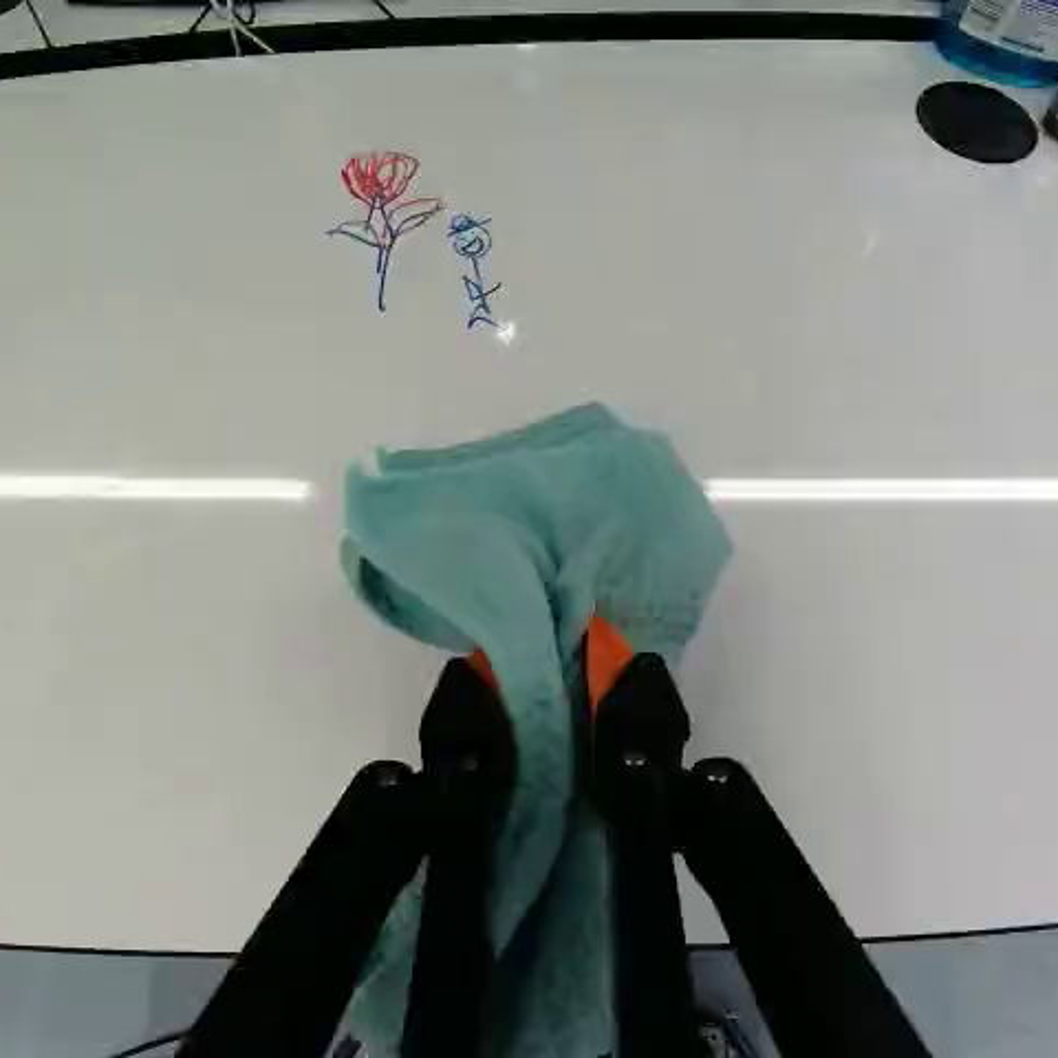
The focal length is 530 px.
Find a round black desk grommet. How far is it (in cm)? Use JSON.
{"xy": [970, 120], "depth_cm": 37.9}
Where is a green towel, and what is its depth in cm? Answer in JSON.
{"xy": [490, 545], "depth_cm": 14.8}
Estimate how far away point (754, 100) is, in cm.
38.8
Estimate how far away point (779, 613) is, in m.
0.266
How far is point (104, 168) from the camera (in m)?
0.370
